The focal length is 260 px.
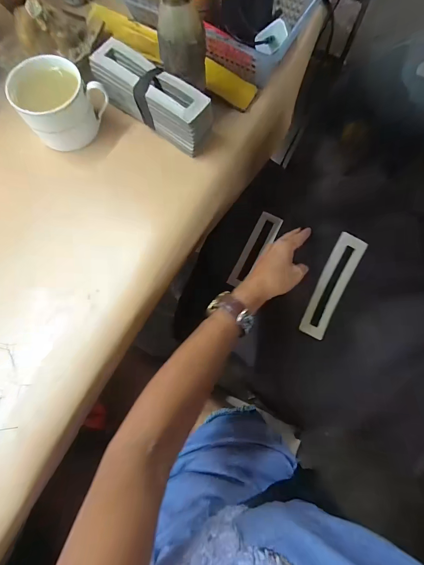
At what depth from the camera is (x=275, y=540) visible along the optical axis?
7.27 inches

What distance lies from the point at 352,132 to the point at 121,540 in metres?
0.626

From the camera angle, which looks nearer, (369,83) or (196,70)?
(196,70)

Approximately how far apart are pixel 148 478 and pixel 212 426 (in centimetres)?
18.9

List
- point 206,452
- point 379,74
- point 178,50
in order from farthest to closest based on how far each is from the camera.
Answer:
1. point 379,74
2. point 206,452
3. point 178,50

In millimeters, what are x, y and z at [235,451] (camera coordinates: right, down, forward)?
(31, 218, 340)

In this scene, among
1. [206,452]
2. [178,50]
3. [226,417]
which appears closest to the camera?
[178,50]

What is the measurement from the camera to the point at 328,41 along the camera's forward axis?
1.508ft

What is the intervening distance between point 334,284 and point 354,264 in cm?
4.3

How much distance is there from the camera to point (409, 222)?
43.6cm

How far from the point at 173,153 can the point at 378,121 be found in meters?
0.373

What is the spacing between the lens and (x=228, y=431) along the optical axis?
14.42 inches

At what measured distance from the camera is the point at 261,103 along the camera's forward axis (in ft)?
1.232

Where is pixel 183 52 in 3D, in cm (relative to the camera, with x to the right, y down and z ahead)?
(-3.1, -25.0, 28.6)

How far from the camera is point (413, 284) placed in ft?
1.365

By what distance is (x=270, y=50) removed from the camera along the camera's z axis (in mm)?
354

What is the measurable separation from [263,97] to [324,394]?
43.6 centimetres

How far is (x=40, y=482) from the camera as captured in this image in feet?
0.883

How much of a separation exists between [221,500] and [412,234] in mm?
471

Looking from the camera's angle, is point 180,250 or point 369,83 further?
point 369,83

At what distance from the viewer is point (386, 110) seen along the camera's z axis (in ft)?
1.489

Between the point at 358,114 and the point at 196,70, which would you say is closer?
the point at 196,70

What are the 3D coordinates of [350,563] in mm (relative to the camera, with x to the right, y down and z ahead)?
(86, 175, 164)
